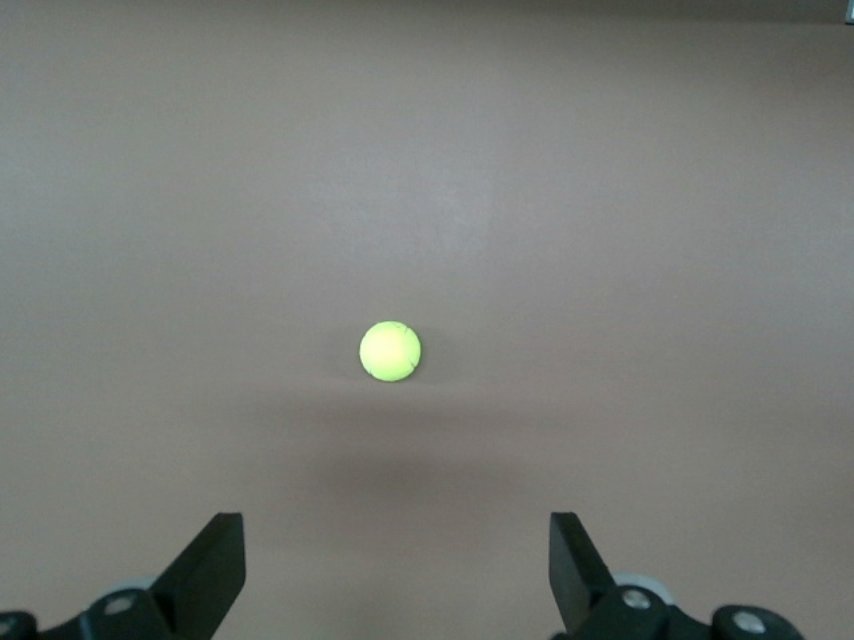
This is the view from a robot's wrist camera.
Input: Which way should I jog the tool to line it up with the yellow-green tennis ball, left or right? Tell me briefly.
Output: From what I can see, left.
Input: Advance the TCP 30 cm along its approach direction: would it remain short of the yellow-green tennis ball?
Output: yes
